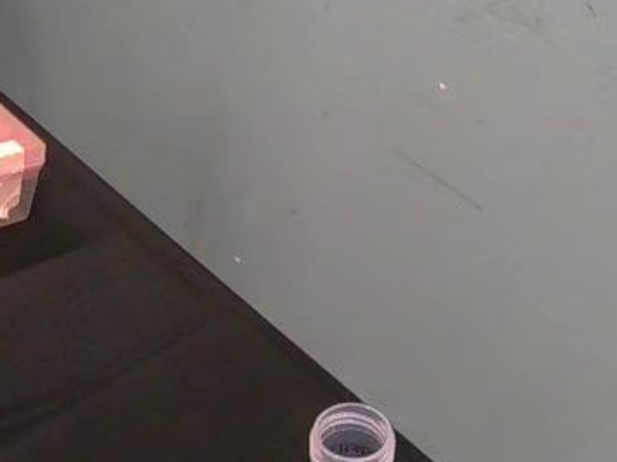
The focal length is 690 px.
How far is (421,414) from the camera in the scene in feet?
2.760

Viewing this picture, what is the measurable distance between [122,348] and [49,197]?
12.1 centimetres

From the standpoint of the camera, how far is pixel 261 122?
32.44 inches

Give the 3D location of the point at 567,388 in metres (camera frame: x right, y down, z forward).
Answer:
(0.274, 0.167, 0.717)

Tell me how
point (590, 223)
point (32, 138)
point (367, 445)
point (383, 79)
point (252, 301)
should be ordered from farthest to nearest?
point (252, 301) > point (383, 79) > point (590, 223) > point (32, 138) > point (367, 445)

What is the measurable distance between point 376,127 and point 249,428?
1.494 feet

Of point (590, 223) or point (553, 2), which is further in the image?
point (590, 223)

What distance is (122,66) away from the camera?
0.917m

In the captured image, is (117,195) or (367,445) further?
(117,195)

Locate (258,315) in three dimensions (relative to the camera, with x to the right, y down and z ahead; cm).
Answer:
(-3.1, 5.3, 42.5)

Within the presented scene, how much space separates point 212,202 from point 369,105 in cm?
27.6

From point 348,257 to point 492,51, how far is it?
294 mm

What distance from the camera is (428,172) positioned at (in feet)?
2.385

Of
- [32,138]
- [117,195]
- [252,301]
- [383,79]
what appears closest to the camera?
[32,138]

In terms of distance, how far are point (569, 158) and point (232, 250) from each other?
0.459 meters

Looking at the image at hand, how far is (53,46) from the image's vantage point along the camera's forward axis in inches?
38.82

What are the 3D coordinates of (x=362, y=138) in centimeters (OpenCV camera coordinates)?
(5.9, -10.2, 75.8)

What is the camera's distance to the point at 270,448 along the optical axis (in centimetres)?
35.3

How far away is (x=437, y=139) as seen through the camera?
0.710 meters

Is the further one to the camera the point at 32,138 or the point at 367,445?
the point at 32,138

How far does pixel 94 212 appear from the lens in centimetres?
43.3

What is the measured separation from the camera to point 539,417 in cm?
74.8
